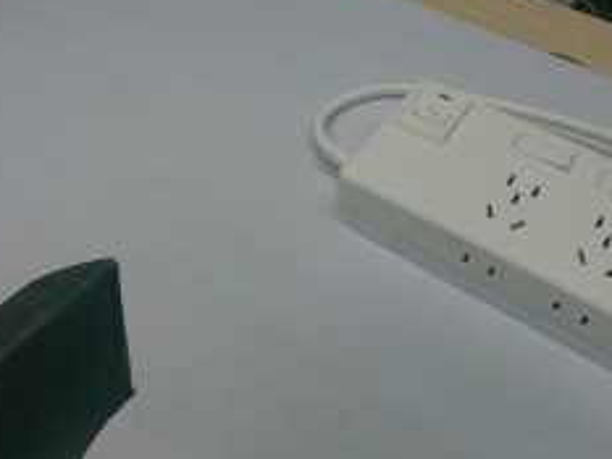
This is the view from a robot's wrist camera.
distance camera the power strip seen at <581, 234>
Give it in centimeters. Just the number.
24.5
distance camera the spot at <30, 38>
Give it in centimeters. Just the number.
37.4
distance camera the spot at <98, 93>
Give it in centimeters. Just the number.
34.2
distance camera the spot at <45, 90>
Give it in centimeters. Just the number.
34.3
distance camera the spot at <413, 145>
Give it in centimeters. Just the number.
27.8
